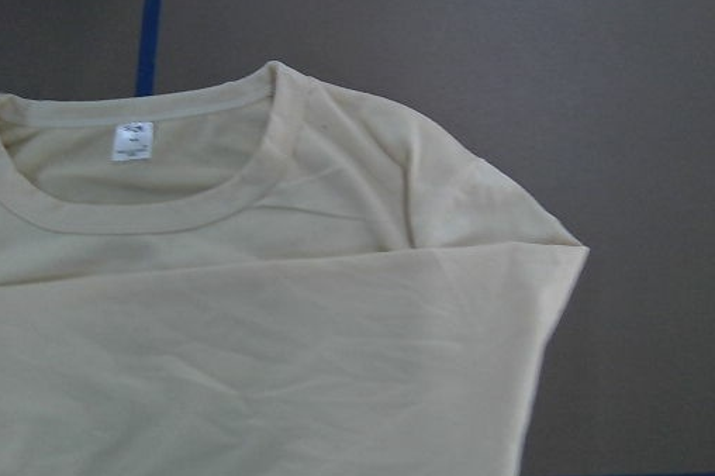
Width-wise, the small white neck label at [131, 144] comes in at 2 cm.
